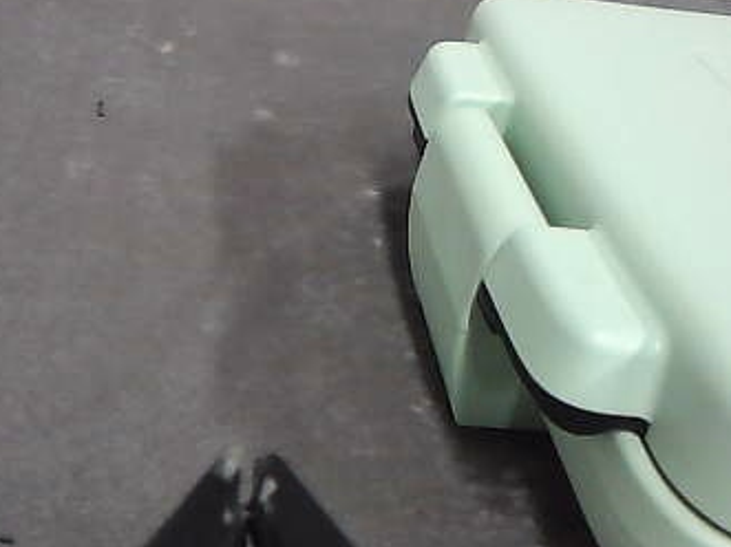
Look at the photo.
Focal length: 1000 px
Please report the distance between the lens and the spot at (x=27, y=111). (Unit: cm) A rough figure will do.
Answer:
About 43 centimetres
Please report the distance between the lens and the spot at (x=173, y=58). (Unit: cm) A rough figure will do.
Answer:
About 51 centimetres
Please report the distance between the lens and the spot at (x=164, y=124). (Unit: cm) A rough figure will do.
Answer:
About 45 centimetres
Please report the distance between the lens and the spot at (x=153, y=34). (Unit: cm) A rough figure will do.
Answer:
About 53 centimetres
